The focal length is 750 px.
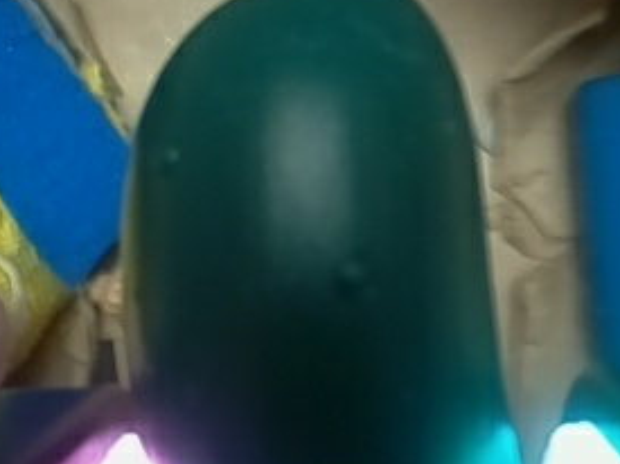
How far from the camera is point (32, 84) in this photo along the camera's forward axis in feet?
0.497

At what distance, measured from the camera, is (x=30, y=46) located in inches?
5.93

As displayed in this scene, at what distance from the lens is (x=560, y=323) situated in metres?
0.192

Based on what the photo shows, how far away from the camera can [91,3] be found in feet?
0.583

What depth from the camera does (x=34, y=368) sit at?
178 millimetres

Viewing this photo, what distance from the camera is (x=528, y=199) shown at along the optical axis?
0.189 meters
